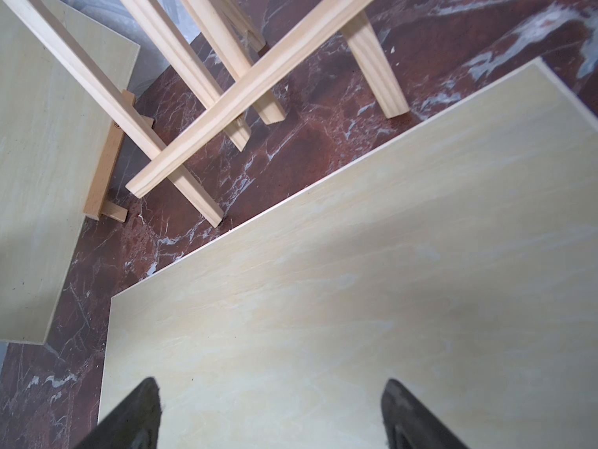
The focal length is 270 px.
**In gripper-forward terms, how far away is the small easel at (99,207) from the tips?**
289 millimetres more.

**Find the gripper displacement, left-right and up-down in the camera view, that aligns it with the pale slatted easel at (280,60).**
Roughly 6 millimetres right and 105 millimetres up.

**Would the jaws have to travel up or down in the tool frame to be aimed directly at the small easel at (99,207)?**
Go down.

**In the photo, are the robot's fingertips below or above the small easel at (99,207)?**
The robot's fingertips appear below the small easel at (99,207) in the photo.

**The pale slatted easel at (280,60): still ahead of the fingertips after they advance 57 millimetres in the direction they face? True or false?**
true

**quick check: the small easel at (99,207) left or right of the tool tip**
It's left for the small easel at (99,207).

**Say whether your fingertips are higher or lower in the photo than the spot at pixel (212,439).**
The fingertips are higher in the photo.

